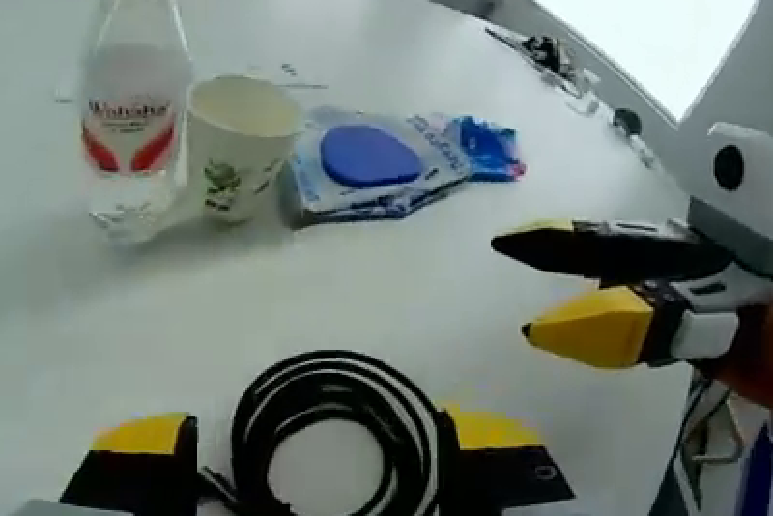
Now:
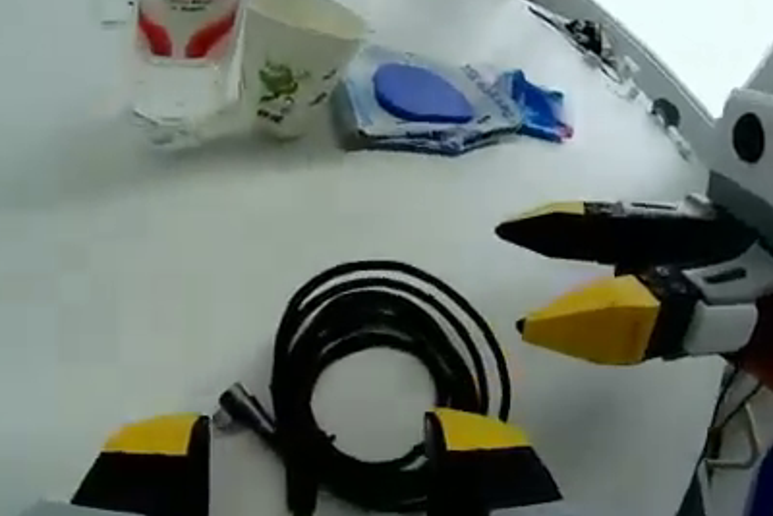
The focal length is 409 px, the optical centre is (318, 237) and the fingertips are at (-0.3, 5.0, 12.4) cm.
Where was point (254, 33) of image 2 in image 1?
[195, 134]
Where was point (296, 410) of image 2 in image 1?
[255, 483]
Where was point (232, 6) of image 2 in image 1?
[169, 122]
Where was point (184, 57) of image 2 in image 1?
[130, 170]
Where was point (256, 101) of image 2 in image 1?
[203, 192]
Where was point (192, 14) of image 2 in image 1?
[131, 135]
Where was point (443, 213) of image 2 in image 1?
[391, 280]
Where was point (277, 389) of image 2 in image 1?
[238, 468]
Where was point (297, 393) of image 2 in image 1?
[256, 470]
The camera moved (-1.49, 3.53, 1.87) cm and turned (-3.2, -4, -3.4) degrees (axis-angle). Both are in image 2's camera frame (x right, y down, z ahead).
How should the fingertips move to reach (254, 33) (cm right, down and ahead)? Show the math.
Match in image 1: (195, 134)
Lens distortion: too large to triangulate
Depth ≈ 19.7 cm
Right of the camera ≈ -3.4 cm
Down from the camera ≈ -10.9 cm
Offset = (right, down, depth) − fingertips = (-3.4, -10.9, 19.7) − (-0.3, 5.0, 12.4) = (-3.1, -15.9, 7.3) cm
Would closing now pinch that exact spot? no
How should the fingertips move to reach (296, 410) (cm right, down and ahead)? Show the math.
Match in image 1: (255, 483)
Lens distortion: too large to triangulate
Depth ≈ 14.6 cm
Right of the camera ≈ -0.8 cm
Down from the camera ≈ 6.6 cm
Offset = (right, down, depth) − fingertips = (-0.8, 6.6, 14.6) − (-0.3, 5.0, 12.4) = (-0.5, 1.6, 2.2) cm
Would closing now pinch that exact spot? no
